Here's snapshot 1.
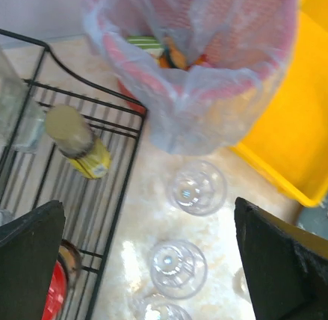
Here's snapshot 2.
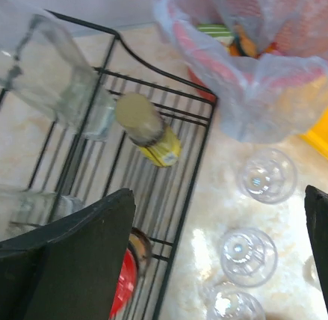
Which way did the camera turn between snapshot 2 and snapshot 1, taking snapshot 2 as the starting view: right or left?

right

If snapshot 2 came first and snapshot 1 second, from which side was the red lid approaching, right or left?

right

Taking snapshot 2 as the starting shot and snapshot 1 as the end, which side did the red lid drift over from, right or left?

right

